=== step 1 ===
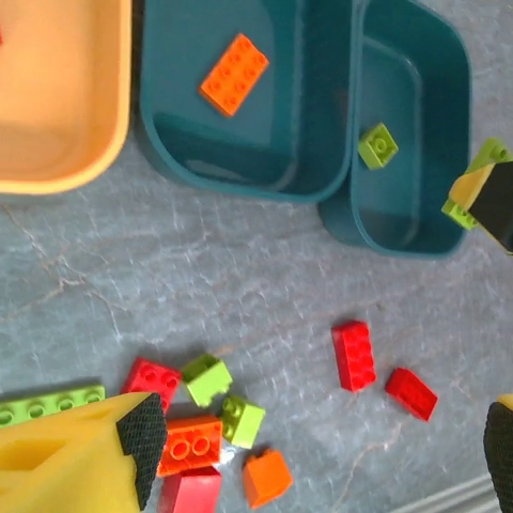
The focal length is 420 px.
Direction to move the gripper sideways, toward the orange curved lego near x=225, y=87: left.
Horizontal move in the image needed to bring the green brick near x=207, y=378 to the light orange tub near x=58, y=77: left.
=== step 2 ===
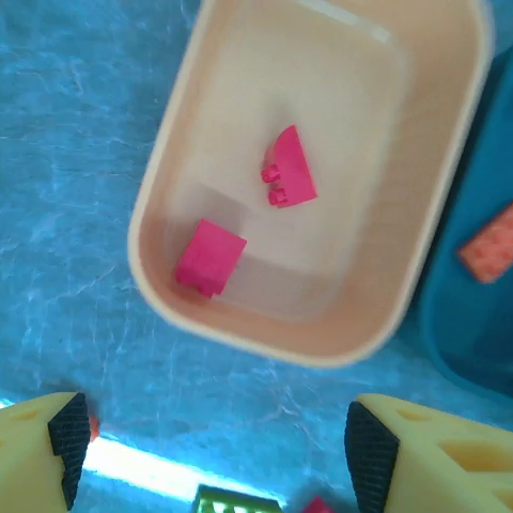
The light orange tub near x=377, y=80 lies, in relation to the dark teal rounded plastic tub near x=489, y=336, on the left side of it in the image.
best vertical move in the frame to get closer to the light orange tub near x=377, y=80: up
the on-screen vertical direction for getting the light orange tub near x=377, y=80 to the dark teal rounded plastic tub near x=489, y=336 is down
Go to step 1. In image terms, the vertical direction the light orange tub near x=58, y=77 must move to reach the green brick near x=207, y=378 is down.
